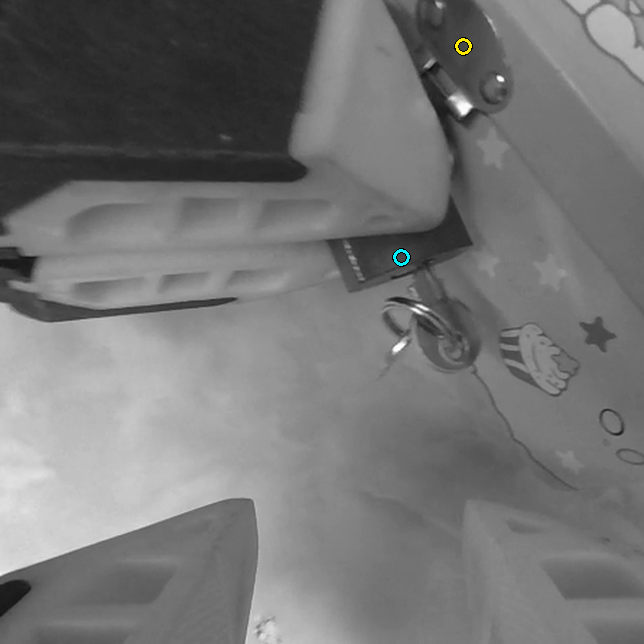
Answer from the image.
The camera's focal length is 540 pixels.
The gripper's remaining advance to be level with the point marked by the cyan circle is 0.017 metres.
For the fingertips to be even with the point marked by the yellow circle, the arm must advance 0.025 metres.
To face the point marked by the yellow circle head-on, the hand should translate 0.016 metres right and 0.075 metres up.
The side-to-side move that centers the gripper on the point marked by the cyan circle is 0.007 metres right.
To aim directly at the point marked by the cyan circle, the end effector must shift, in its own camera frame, up.
